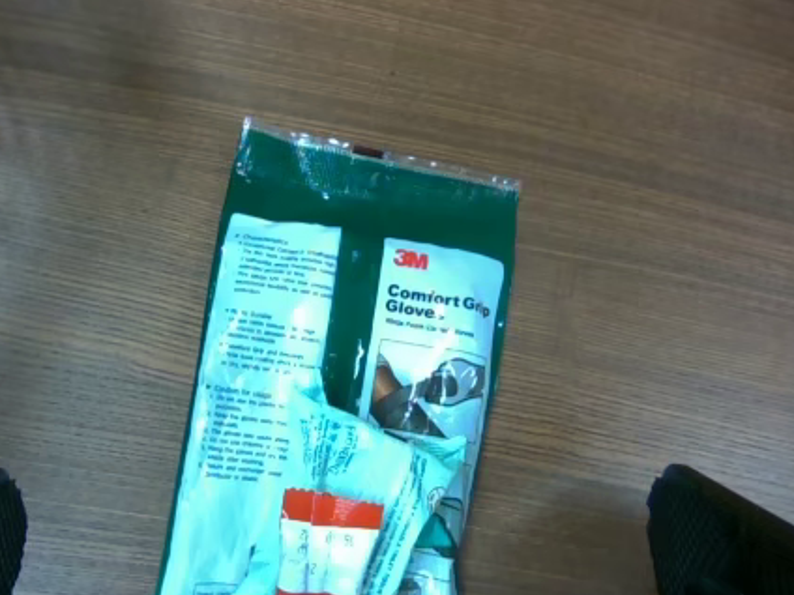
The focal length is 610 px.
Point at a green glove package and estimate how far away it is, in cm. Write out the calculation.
Position in the image: (352, 332)
Endpoints: (199, 370), (483, 418)
Apparent span = sqrt((483 - 199)^2 + (418 - 370)^2) = 288 px
Physical span: about 12.5 cm
Depth = focal length * physical span / apparent span = 610 * 12.5 / 288 = 26.5 cm
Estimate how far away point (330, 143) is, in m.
0.29
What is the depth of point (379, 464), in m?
0.22
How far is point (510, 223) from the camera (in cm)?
29.9
